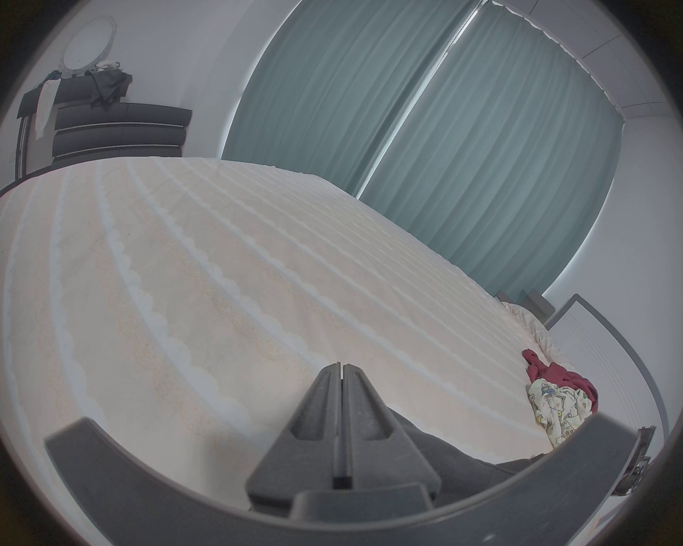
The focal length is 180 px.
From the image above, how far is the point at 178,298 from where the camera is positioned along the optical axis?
12.8cm

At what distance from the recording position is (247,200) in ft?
1.129

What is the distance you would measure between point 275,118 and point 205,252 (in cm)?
181.6

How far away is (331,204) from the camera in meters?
0.655

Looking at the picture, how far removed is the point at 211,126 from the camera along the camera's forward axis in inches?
49.85

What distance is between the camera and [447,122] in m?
0.939

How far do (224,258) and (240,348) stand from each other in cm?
11.5

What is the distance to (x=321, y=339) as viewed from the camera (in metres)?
0.176

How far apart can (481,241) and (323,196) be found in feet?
3.977

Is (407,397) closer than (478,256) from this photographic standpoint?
Yes

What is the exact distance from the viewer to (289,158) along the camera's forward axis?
1.416 m

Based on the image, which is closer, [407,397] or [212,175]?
[407,397]

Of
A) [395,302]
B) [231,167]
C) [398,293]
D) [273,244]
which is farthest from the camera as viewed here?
[231,167]

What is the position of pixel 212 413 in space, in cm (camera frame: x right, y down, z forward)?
(-8.1, 8.9, 8.3)

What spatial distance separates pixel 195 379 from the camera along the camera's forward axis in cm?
9.3

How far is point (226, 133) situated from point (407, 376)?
2422 mm

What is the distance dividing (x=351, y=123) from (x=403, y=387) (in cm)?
159.3

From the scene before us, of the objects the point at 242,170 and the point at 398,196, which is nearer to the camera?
the point at 242,170

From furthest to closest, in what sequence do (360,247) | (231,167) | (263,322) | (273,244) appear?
1. (231,167)
2. (360,247)
3. (273,244)
4. (263,322)

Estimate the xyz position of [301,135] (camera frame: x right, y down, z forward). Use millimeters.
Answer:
(-325, -1144, 1307)

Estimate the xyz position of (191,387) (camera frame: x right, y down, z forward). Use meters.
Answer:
(-0.098, 0.075, 0.088)

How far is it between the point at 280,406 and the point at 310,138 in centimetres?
169.7

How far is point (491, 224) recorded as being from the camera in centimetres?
109.4
